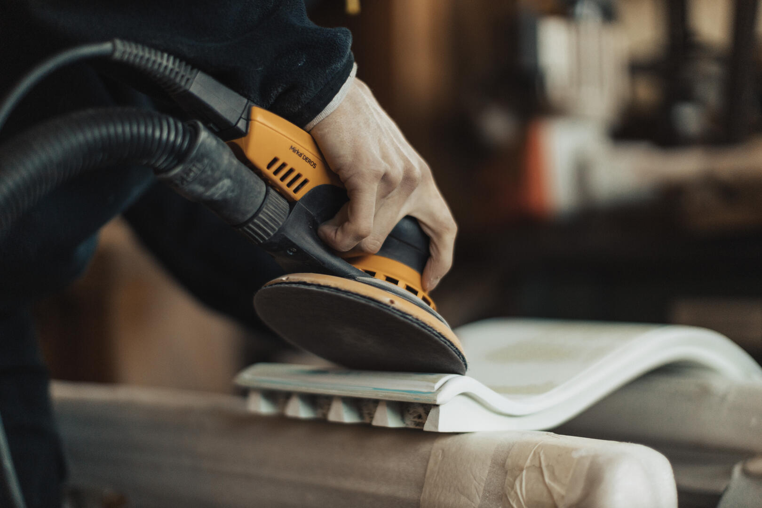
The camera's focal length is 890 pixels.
- Please estimate how far the orange sander at pixel x=335, y=285 lies from the abrasive disc at pixel x=357, y=325. Report lengths in millimetres. Leave out the unit.
= 49
- How far is the orange sander at pixel x=335, y=285 from me, looking through this camera? Report lengths in millimetres. Leave out the unit.
= 566
- What margin of depth does point x=220, y=8 have over point x=10, y=165? Report lengths in millimetres. Leave out the unit.
= 105
- How far are point x=238, y=212 and point x=220, y=8 from each other? Report lengths in millimetres. Leave out the unit.
= 129
- What is the distance between point x=313, y=127 and point x=10, y=165, measured point to point? Report lengths in millimetres. Leave out the unit.
= 212
- Is the abrasive disc at pixel x=357, y=325 less than 300 mm from the camera? (yes/no)
= no
